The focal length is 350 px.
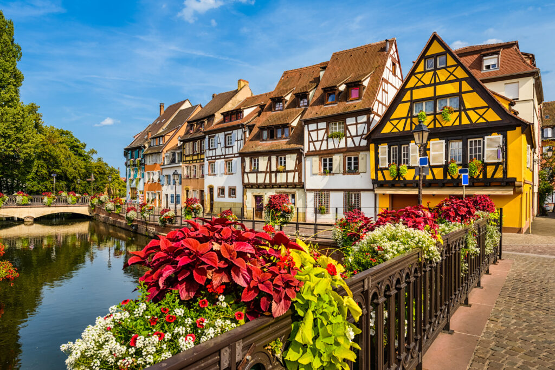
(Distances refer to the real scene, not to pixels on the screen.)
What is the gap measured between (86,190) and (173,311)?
59.5 m

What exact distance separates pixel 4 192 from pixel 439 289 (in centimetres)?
5475

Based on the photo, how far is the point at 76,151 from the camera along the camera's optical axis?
55938 millimetres

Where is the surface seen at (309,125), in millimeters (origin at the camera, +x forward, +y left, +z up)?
(25641, -2386, 4371)

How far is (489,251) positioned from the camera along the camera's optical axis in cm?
835

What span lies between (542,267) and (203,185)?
29879 millimetres

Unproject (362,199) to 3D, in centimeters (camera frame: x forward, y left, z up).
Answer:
(2323, -572, -98)

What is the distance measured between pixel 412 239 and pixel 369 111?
20101mm

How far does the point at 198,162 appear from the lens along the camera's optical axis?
36.5 meters

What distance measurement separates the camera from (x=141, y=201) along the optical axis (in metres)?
46.8

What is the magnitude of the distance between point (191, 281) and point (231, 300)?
25 centimetres

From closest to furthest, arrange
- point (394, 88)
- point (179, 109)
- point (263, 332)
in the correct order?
point (263, 332)
point (394, 88)
point (179, 109)

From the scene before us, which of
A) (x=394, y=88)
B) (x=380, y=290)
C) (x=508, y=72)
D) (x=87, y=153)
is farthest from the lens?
(x=87, y=153)

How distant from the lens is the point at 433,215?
6.98m

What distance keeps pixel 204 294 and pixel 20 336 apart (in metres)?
11.5

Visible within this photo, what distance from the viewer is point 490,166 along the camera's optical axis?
736 inches

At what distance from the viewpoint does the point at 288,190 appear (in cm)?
2683

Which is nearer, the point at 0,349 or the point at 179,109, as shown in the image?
the point at 0,349

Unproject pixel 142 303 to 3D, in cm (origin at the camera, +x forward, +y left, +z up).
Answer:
(182, 71, -62)

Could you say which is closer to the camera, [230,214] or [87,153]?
[230,214]

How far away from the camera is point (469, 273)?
6.04 meters

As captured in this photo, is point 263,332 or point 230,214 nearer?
point 263,332

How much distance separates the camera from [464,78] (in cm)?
1959
